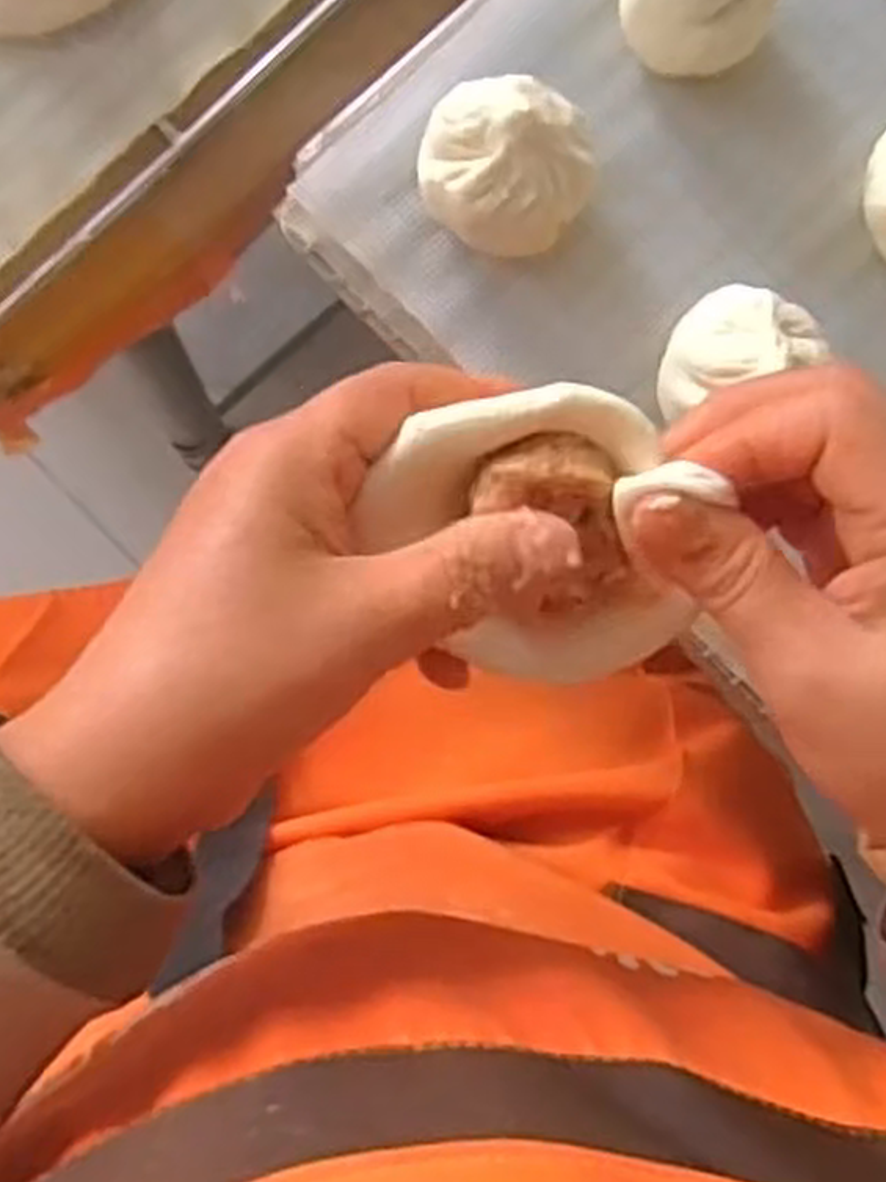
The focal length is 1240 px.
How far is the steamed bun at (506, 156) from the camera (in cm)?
40.0
